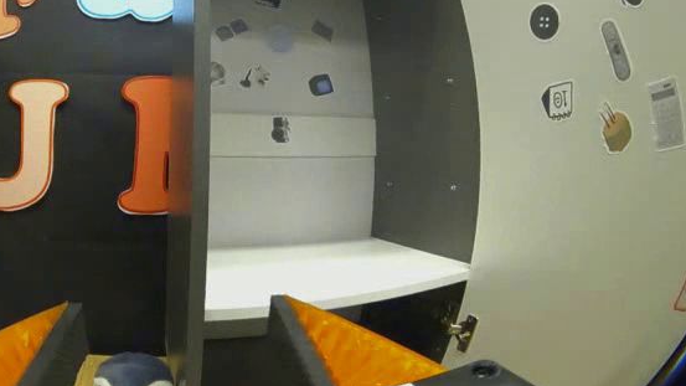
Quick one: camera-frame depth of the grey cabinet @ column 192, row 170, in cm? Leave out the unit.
32
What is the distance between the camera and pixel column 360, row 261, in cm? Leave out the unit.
56
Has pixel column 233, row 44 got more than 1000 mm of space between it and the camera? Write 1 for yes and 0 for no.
0
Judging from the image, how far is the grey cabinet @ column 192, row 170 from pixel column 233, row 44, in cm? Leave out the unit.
39
